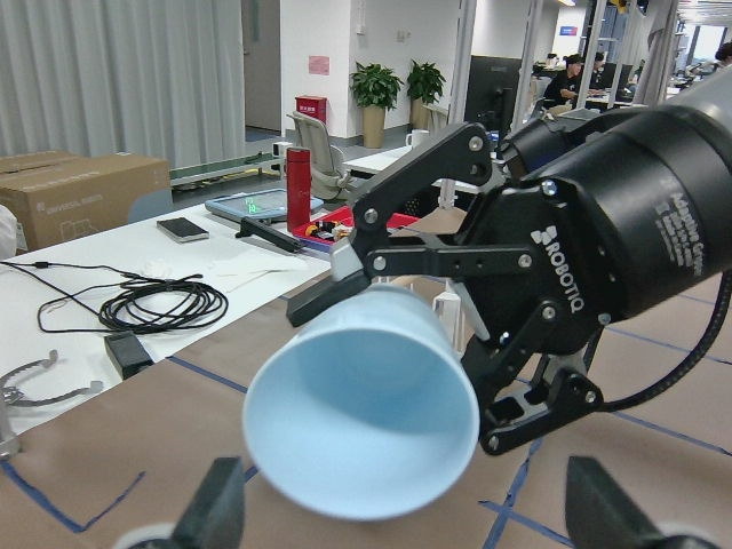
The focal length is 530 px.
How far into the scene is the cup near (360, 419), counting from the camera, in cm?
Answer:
The cup near (360, 419) has a depth from the camera of 22.0 cm.
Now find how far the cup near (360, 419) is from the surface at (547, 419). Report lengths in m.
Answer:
Measured point to point, the surface at (547, 419) and the cup near (360, 419) are 0.088 m apart.
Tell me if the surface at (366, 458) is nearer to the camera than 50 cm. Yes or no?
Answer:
yes
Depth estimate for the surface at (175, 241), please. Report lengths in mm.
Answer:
In this image, the depth of the surface at (175, 241) is roughly 1321 mm.
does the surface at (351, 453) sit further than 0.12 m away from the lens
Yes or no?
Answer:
yes
